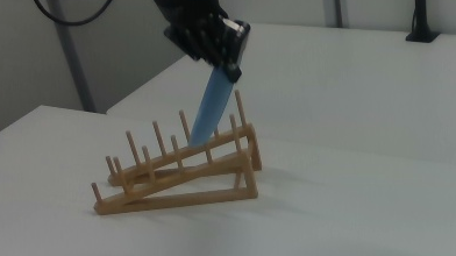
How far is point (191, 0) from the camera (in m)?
0.855
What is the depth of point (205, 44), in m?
0.944
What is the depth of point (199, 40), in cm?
93.3
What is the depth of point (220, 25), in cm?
89.4
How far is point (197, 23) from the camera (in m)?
0.910
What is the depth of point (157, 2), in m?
0.865
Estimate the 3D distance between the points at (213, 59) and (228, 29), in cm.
7.0
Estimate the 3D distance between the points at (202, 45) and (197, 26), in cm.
3.4
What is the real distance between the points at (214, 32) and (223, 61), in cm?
5.3
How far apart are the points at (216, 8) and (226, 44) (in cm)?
7.5
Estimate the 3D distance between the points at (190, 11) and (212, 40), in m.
0.061
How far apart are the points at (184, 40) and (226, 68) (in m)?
0.067
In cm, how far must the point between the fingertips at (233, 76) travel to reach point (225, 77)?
1.4
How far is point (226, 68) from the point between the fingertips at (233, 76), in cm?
3.1
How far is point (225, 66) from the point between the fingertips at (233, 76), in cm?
3.3
